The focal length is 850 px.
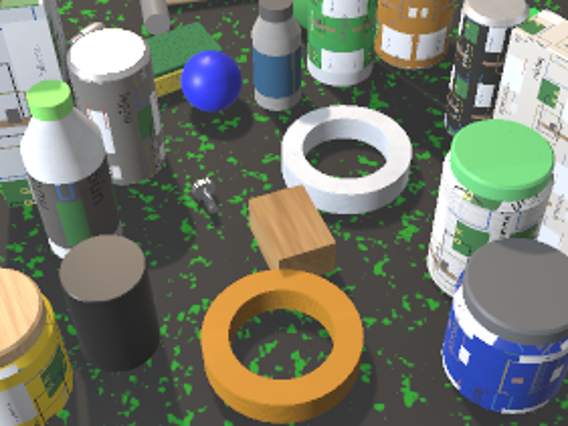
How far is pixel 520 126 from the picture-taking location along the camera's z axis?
59.5 centimetres

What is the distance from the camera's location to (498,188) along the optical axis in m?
0.557

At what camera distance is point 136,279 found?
563 mm

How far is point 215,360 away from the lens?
592mm

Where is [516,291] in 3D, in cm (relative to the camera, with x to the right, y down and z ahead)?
(14.6, 4.9, 54.0)

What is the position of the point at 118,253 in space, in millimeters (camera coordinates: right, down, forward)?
(-112, 27, 579)

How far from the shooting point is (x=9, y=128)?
0.661 m

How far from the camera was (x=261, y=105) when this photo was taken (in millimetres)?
808

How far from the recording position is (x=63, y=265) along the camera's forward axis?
22.52 inches

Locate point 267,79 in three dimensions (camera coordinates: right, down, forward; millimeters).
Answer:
(-15, -122, 779)

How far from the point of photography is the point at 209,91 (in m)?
0.765

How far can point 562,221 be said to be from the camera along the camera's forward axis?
0.637 m
